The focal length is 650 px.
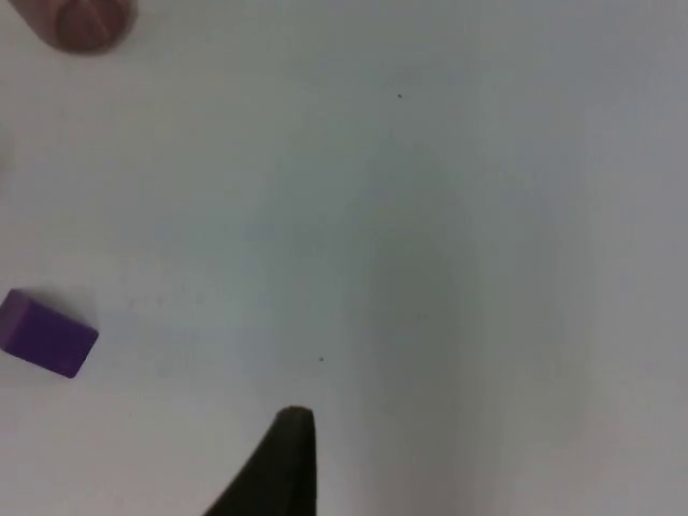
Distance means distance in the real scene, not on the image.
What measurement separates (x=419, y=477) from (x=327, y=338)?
0.091m

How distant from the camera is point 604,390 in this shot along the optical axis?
36.4 cm

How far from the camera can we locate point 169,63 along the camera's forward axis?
0.421m

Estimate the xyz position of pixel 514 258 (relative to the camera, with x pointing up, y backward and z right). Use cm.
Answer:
(1.1, -38.5, 10.0)

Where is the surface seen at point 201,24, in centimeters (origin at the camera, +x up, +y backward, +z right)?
(16.4, -42.8, -9.1)

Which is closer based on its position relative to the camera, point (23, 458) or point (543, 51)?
point (23, 458)

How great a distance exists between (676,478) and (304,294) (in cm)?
22.4

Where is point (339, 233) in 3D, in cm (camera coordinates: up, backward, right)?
(2.6, -39.0, -0.2)

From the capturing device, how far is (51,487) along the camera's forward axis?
1.164ft

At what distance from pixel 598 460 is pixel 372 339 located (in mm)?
137

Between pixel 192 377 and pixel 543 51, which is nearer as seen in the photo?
pixel 192 377

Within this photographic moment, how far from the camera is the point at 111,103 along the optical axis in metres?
0.414

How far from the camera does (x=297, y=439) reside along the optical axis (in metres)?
0.101

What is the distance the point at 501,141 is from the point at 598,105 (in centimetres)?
6.5

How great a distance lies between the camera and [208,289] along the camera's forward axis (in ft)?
1.253

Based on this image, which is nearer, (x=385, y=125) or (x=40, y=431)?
(x=40, y=431)

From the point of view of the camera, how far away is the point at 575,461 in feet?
1.164

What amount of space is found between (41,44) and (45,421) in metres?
0.240

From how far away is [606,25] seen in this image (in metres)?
0.425

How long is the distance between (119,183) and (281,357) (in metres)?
0.146

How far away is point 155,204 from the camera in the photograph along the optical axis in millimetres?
396
